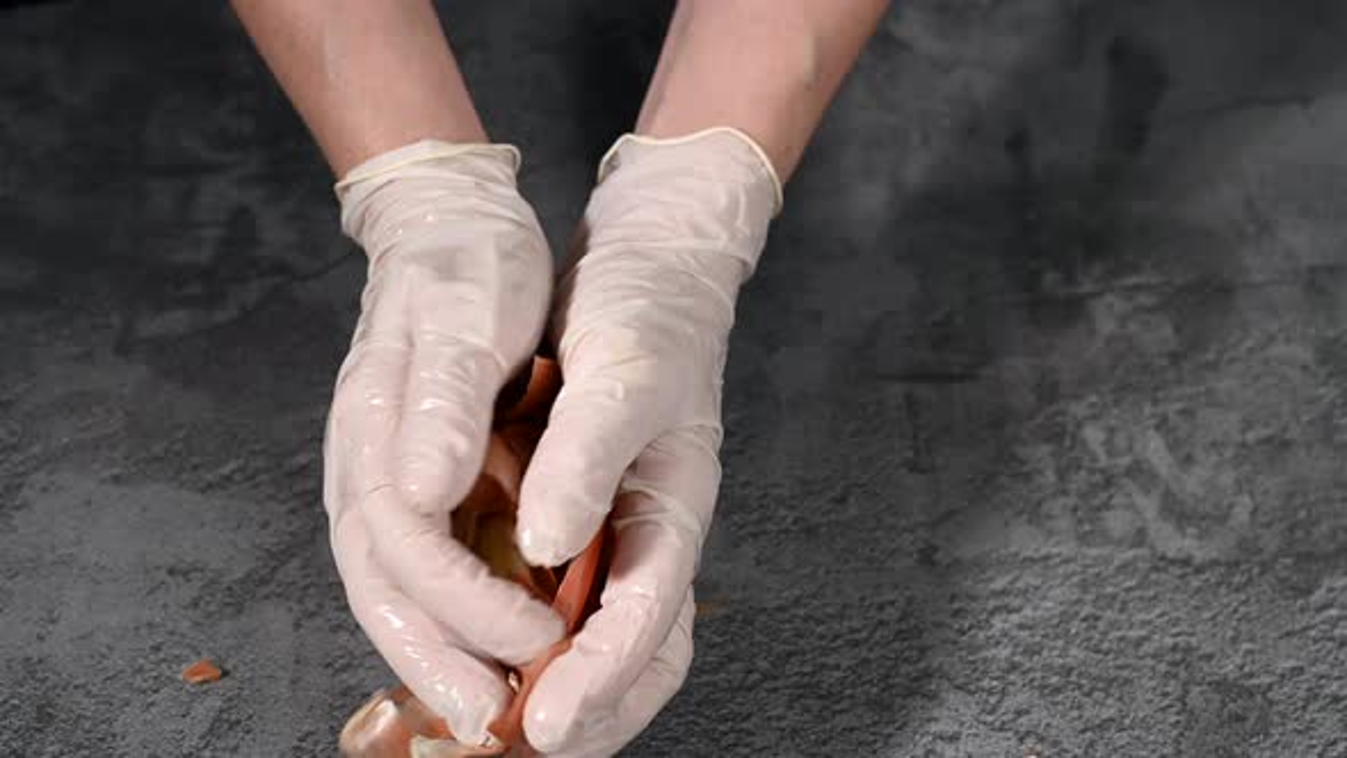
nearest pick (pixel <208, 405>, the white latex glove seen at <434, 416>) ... white latex glove seen at <434, 416>
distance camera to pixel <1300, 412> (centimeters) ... 84
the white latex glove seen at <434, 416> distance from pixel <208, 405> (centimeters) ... 20
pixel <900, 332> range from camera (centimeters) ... 87
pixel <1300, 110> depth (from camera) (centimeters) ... 97
